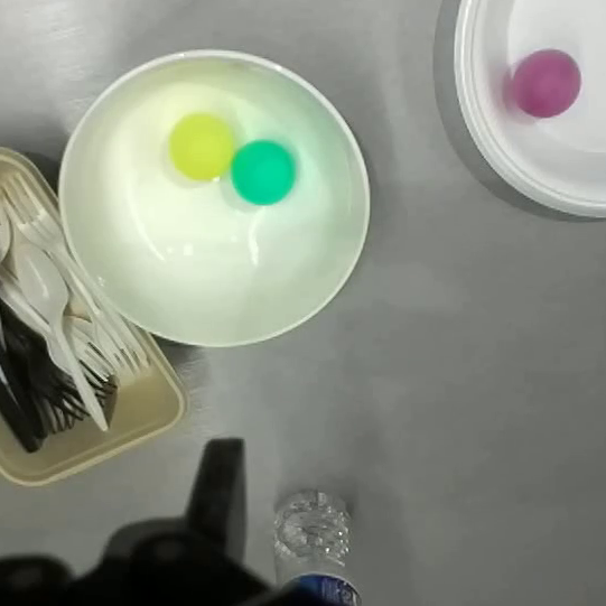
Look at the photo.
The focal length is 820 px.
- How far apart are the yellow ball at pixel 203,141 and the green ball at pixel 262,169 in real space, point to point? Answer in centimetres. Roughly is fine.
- About 4 cm, straight-line.
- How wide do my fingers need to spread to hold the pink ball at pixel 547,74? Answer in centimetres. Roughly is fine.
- Somewhere near 4 cm.
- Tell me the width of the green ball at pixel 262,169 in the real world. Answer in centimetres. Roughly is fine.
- I'd estimate 4 cm.
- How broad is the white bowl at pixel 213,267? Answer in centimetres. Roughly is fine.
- I'd put it at 17 cm.
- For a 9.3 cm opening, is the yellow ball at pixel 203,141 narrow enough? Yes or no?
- Yes
